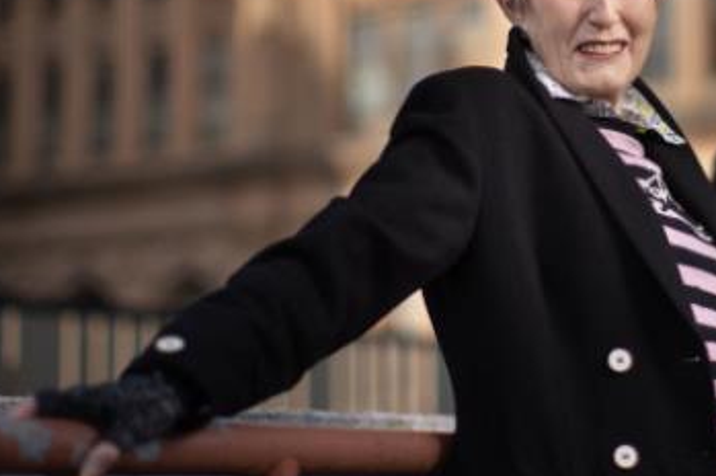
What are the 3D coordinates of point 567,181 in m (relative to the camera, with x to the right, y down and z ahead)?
(0.28, -0.08, 2.58)

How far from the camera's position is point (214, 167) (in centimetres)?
3362

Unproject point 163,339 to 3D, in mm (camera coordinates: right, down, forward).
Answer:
(-219, 114, 2184)

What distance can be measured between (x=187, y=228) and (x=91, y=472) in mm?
32292

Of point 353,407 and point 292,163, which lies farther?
point 292,163

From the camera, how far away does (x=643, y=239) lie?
8.41 feet

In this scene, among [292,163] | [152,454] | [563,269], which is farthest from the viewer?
[292,163]

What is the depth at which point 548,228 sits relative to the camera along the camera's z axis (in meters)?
2.58

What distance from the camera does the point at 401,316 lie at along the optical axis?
3139cm

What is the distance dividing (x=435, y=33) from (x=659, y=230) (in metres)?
29.9

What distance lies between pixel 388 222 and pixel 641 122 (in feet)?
1.85

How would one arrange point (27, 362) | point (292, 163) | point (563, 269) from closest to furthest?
point (563, 269), point (27, 362), point (292, 163)

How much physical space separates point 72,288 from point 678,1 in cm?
1349

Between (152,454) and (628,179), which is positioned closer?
(152,454)

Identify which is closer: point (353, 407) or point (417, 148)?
point (417, 148)

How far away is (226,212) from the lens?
1319 inches

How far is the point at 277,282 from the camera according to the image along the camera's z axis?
2286mm

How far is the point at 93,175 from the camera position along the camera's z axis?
3603 cm

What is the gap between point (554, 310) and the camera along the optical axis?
254cm

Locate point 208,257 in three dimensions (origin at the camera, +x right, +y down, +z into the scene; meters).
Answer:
(-2.61, 0.34, 33.86)

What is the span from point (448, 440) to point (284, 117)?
3117 cm

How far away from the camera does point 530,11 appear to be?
275 centimetres

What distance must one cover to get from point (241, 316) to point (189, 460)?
17cm
